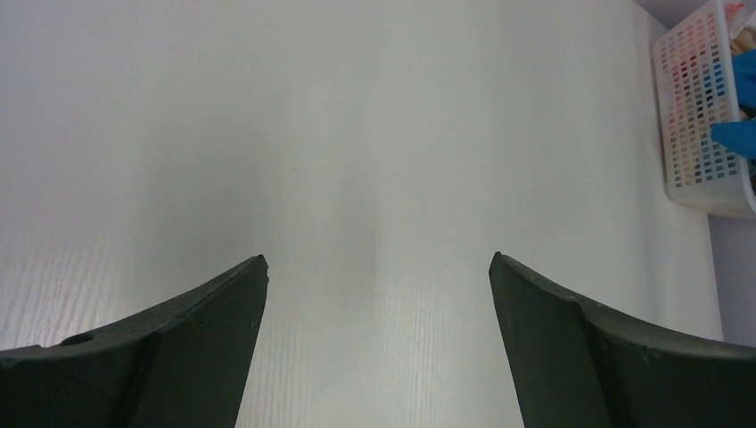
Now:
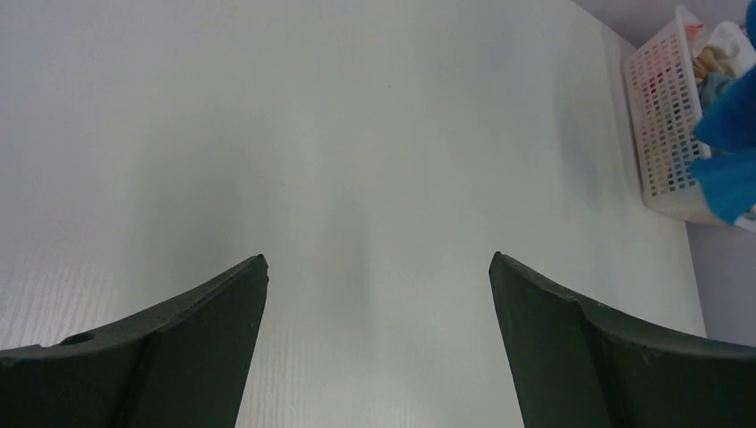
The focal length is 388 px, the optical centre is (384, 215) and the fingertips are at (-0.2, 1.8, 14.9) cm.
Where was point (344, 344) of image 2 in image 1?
[353, 338]
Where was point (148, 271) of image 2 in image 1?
[153, 261]
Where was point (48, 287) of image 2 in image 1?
[47, 276]
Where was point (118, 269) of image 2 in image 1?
[120, 258]
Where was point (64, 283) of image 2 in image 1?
[64, 271]
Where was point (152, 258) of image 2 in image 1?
[157, 247]
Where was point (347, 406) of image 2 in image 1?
[356, 400]
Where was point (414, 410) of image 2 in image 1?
[424, 405]
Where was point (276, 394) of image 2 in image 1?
[284, 388]
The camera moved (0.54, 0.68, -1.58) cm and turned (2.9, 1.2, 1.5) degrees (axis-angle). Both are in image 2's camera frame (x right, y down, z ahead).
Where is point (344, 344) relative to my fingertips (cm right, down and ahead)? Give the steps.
Match in image 1: (353, 338)
Lens distortion: small
Corrected for the turn = (353, 338) rotated by (-2.9, -1.2, -1.5) degrees = (348, 361)
Shift in y = 361 - 344 = 17 px
Pixels from centre = 361 - 215 = 146 px
Depth = (focal length · move down - pixels from centre · move ahead) / shift = (388 · 0.68 - 146 · (-1.58)) / 17 = (263.84 - (-230.68)) / 17 = 494.52 / 17 = 29.1 cm
Right of the camera = (x - centre x) · depth / focal length = (344 - 384) · 29.1 / 388 = -3.0 cm
Down from the camera = (y - centre y) · depth / focal length = (344 - 215) · 29.1 / 388 = 9.7 cm
From the fingertips = (right, down, depth) - fingertips = (-3.0, 9.7, 29.1) - (-0.2, 1.8, 14.9) = (-2.8, 7.9, 14.2) cm
Would the fingertips close on that exact spot? no
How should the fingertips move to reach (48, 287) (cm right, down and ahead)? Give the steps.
Match in image 1: (47, 276)
Lens distortion: small
Corrected for the turn = (47, 276) rotated by (-2.9, -1.2, -1.5) degrees = (31, 307)
Shift in y = 307 - 287 = 20 px
Pixels from centre = 307 - 215 = 92 px
Depth = (focal length · move down - pixels from centre · move ahead) / shift = (388 · 0.68 - 92 · (-1.58)) / 20 = (263.84 - (-145.36)) / 20 = 409.2 / 20 = 20.5 cm
Right of the camera ≈ -18.0 cm
Down from the camera ≈ 3.8 cm
From the fingertips = (right, down, depth) - fingertips = (-18.0, 3.8, 20.5) - (-0.2, 1.8, 14.9) = (-17.8, 2.0, 5.6) cm
Would the fingertips close on that exact spot? no
